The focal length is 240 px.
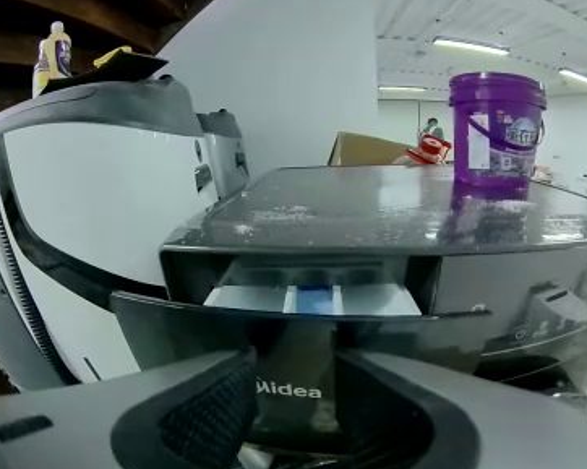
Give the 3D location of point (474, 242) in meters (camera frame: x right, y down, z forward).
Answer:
(0.129, 0.006, 0.150)

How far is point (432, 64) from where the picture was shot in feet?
11.832

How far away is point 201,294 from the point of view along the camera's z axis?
0.194 m

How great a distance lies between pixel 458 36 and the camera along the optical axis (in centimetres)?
272.6

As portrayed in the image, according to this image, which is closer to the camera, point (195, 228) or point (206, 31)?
point (195, 228)

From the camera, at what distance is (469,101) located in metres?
0.308

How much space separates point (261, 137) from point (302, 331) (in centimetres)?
149.5

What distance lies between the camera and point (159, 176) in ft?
1.306

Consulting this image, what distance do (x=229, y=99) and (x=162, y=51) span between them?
0.589m

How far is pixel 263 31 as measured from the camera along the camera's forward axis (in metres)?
1.250

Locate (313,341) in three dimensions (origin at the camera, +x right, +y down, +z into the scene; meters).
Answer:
(0.010, 0.051, 0.111)

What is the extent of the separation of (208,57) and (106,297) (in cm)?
153.7

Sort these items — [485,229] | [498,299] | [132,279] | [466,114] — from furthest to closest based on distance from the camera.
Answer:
[132,279]
[466,114]
[485,229]
[498,299]

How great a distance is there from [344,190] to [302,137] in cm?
124.4

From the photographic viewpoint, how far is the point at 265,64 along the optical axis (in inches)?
51.69

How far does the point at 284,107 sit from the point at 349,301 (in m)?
1.488

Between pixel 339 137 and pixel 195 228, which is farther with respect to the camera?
pixel 339 137

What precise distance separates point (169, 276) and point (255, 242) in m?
0.082

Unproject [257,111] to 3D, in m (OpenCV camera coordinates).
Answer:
(-0.225, -0.756, 1.397)

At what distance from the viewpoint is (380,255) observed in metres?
0.152

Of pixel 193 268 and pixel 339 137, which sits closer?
pixel 193 268

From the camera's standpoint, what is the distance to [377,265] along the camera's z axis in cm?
15.8

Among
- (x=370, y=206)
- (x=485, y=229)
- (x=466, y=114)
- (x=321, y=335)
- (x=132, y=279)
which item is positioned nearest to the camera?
(x=321, y=335)
